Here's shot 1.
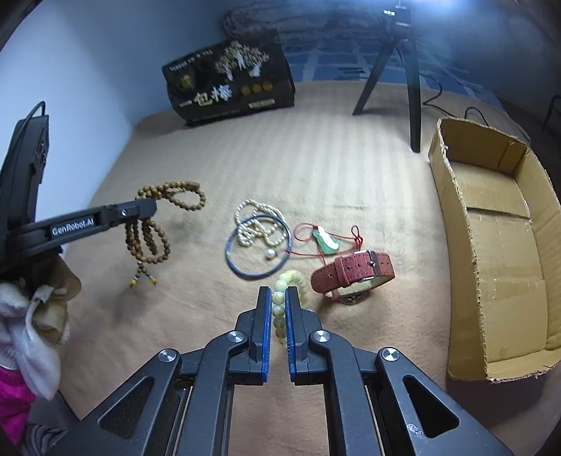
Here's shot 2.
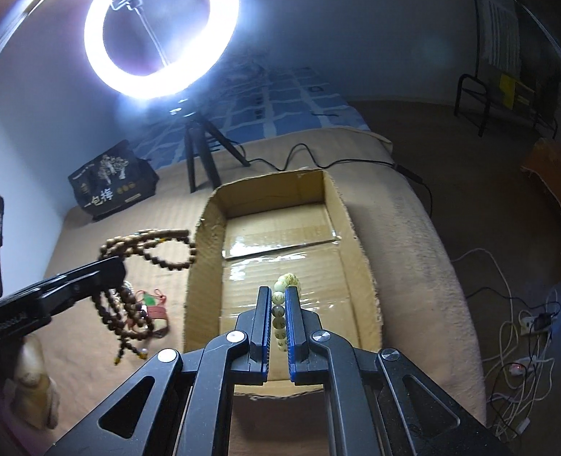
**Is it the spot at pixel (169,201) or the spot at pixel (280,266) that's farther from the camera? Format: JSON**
{"answer": "spot at pixel (169,201)"}

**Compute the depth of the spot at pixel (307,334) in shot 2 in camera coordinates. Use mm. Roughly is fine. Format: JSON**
{"answer_mm": 81}

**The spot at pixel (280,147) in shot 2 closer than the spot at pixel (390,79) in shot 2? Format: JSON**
{"answer": true}

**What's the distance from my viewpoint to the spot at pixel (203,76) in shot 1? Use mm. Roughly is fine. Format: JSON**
{"answer_mm": 326}

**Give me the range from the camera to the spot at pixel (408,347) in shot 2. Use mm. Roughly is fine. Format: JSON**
{"answer_mm": 189}

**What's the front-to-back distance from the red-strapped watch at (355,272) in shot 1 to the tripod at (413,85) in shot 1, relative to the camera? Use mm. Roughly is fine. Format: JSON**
{"answer_mm": 68}

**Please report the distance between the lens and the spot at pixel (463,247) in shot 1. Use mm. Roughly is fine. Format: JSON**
{"answer_mm": 127}

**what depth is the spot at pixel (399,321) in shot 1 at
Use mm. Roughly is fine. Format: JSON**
{"answer_mm": 157}

